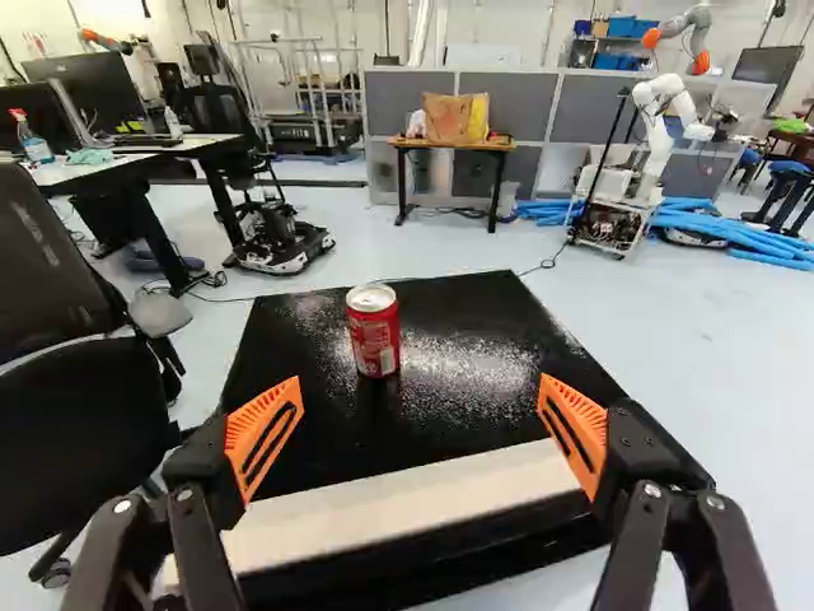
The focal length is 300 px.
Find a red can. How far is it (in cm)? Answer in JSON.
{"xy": [373, 334], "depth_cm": 33.1}
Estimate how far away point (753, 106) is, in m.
2.455
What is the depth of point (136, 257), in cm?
213.6
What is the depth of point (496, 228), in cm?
292.9
